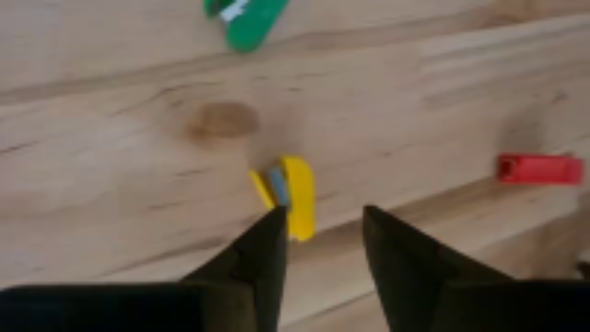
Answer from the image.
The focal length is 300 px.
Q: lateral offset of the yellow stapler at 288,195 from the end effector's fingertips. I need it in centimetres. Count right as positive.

-1.6

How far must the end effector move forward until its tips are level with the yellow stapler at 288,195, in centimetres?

2.9

